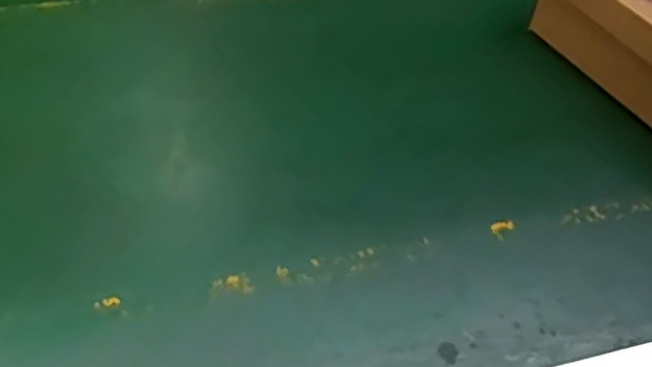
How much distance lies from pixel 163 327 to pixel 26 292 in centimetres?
12.3

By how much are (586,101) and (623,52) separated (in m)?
0.087

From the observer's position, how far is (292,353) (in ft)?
2.065

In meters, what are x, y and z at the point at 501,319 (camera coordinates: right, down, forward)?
(0.158, 0.122, 0.664)

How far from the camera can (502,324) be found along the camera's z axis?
659 mm

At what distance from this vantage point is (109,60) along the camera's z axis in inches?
33.10

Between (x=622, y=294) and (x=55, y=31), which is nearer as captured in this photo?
(x=622, y=294)

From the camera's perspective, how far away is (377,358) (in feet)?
2.043

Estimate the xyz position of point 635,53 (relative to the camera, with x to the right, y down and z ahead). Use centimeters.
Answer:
(34.9, -14.6, 81.2)

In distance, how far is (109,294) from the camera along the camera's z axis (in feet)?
2.113

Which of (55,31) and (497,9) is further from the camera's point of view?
(497,9)

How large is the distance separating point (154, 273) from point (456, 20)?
0.538m

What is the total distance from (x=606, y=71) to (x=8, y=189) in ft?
2.190

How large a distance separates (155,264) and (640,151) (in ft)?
1.843

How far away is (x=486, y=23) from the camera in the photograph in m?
0.954

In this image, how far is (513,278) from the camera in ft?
2.272

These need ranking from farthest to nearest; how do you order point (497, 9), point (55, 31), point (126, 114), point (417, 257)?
point (497, 9) → point (55, 31) → point (126, 114) → point (417, 257)

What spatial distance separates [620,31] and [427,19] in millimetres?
263

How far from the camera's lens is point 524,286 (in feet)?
2.252

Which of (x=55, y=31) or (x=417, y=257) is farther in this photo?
(x=55, y=31)

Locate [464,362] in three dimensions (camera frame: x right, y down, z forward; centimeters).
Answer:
(11.8, 15.1, 62.7)

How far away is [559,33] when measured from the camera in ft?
2.955

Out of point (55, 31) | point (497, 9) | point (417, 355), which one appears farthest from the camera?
point (497, 9)
